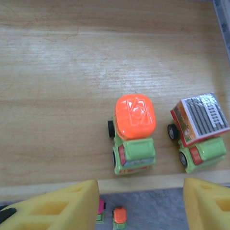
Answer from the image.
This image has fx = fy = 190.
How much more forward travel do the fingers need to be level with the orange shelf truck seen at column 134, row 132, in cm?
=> 3.2
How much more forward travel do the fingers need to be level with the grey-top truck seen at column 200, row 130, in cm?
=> 3.5
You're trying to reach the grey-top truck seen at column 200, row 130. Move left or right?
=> right
